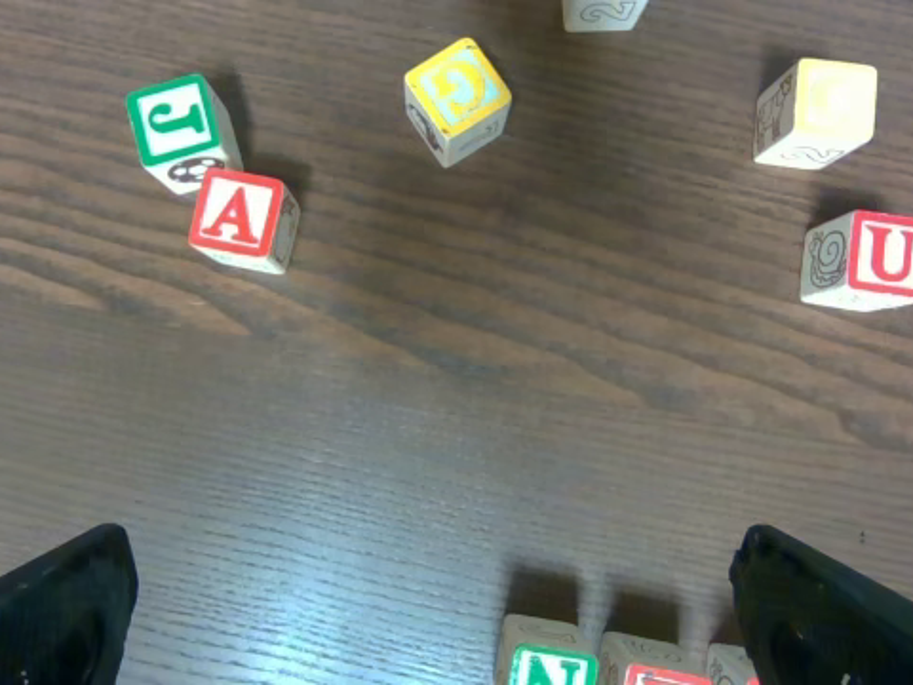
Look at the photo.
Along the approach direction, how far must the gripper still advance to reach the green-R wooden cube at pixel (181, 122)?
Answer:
167 mm
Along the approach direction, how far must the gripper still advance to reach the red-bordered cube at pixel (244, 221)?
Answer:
148 mm
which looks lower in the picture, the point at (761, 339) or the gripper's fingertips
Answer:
the gripper's fingertips
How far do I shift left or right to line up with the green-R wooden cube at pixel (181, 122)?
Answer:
90 mm to the left
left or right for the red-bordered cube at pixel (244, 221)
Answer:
left
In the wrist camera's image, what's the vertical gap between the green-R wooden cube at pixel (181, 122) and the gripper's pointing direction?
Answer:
46 mm up
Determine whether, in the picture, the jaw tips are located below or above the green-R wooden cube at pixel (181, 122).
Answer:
below
